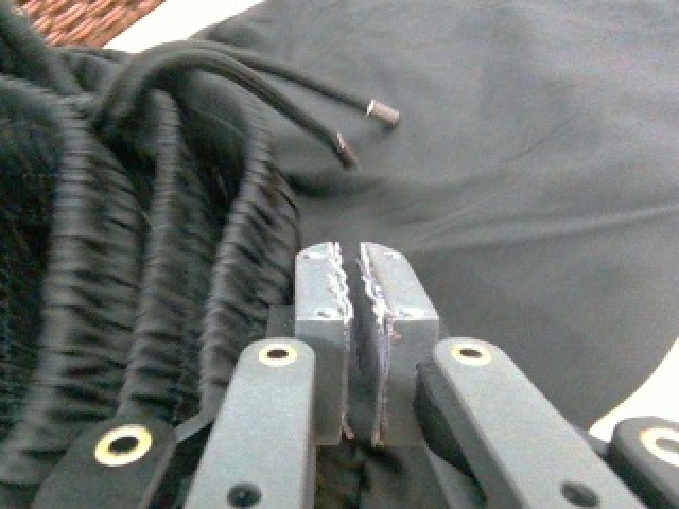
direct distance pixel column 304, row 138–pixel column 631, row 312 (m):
0.148
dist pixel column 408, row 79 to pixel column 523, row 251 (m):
0.113
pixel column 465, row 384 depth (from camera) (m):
0.065
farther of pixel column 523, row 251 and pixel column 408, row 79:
pixel column 408, row 79
